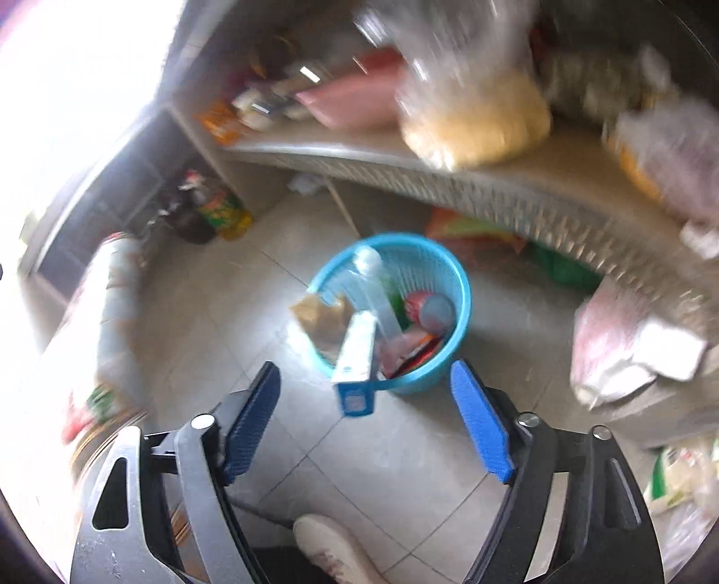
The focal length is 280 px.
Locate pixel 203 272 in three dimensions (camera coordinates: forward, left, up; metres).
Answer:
(1.041, 0.709, 0.099)

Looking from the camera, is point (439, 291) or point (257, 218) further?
point (257, 218)

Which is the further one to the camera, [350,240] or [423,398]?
[350,240]

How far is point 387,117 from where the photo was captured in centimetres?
36.4

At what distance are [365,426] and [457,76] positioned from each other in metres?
0.582

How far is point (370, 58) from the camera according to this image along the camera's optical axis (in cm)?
39.4

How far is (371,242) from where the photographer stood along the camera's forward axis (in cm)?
46.6

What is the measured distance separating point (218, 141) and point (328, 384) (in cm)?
91.7

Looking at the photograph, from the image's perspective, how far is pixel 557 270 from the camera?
1.624 feet

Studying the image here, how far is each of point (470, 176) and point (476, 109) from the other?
7.9 cm

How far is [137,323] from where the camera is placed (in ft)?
3.457

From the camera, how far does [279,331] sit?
28.37 inches

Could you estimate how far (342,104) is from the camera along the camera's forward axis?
344 mm

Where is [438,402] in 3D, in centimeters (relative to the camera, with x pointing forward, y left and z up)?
(49.5, -13.7, -20.7)

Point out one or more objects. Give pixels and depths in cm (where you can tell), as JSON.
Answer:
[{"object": "shoe", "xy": [332, 548]}, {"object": "long blue-and-white box", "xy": [357, 359], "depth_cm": 33.4}, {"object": "red can", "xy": [431, 308], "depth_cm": 44.8}, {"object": "blue plastic basket", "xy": [454, 274], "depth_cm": 39.7}, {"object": "perforated metal shelf", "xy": [472, 179], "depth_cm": 26.7}, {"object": "clear bottle", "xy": [370, 269]}]

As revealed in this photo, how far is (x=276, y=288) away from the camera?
2.666ft

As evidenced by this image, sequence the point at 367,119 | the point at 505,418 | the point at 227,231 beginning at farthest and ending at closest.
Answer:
the point at 227,231 → the point at 367,119 → the point at 505,418

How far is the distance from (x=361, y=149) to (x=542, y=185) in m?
0.266
